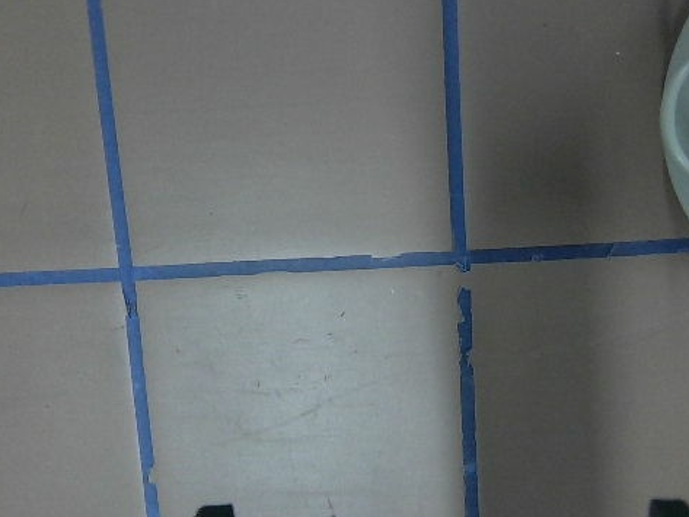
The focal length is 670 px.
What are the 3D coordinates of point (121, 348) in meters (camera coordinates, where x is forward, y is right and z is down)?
(0.503, -0.163, 0.066)

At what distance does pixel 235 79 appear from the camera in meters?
0.467

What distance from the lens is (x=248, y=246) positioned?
18.97 inches

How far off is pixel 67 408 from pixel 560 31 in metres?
0.442

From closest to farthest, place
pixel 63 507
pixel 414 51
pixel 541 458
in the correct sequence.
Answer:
pixel 414 51, pixel 541 458, pixel 63 507

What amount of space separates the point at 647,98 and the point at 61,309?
17.16 inches

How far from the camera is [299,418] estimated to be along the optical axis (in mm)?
495

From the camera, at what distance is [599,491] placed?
47.9 cm

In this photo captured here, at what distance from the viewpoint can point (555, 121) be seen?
1.467ft

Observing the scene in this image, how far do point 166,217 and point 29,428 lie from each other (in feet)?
0.641

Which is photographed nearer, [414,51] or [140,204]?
[414,51]

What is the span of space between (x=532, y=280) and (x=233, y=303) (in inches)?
8.37

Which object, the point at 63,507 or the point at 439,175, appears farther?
the point at 63,507

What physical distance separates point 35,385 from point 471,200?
1.141 feet

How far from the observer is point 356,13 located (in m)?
0.452

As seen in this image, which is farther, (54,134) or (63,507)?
(63,507)

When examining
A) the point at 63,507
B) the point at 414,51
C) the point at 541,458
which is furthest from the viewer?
the point at 63,507

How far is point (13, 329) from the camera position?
0.509 metres

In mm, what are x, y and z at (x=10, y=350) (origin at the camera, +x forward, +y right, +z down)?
(512, -246, 68)

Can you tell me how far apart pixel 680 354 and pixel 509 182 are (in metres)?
0.172

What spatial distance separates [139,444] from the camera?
1.679 feet

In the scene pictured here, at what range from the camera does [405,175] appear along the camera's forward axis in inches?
18.23

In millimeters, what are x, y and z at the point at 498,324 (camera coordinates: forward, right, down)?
(470, 109, 46)
